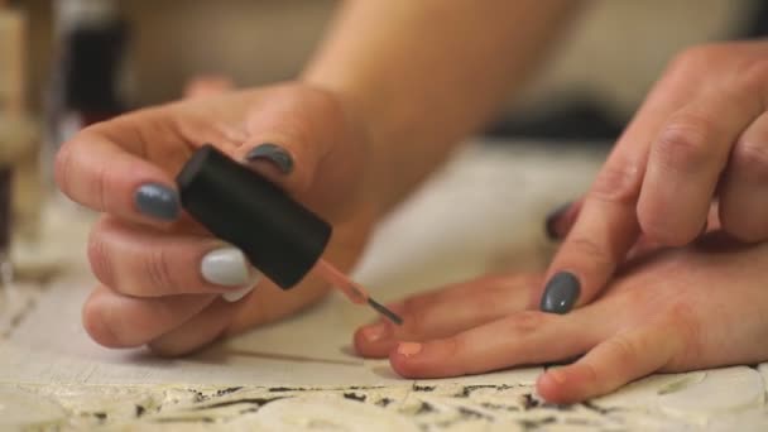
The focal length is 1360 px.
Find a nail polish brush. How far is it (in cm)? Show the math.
Pixel: (264, 222)
Opposite edges: (186, 164), (401, 324)
Span in the image = sqrt((401 - 186)^2 + (324 - 164)^2) = 268 px
Physical span: about 6.3 cm
Depth = focal length * physical span / span in the image = 1360 * 6.3 / 268 = 32.0 cm
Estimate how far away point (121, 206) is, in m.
0.320
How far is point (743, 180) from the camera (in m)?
0.334
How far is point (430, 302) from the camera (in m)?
0.379
